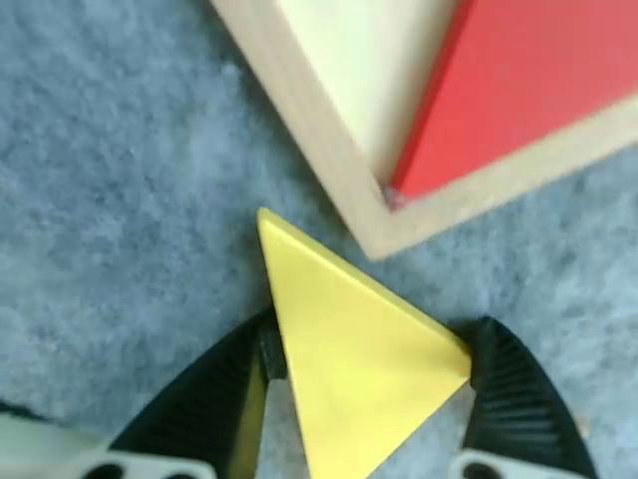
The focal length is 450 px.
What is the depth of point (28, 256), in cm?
11.4
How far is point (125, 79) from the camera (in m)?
0.094
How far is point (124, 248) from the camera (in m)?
0.111
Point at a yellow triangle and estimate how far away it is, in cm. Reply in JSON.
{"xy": [373, 364], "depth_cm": 10.8}
